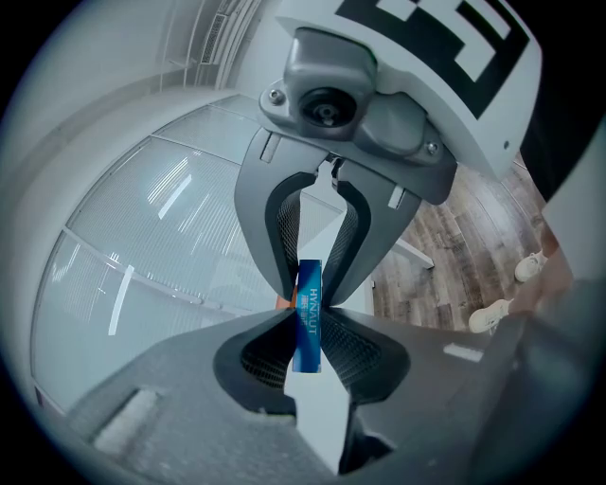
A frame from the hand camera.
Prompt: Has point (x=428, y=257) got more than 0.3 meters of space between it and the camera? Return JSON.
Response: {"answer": true}

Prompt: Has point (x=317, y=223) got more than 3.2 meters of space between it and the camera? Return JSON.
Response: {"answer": false}

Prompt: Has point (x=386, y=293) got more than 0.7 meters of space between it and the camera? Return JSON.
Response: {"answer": true}

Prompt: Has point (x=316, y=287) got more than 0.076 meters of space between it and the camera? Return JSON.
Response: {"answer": true}

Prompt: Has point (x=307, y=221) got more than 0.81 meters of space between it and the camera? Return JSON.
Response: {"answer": true}

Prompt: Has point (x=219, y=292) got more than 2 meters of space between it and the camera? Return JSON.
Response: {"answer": false}

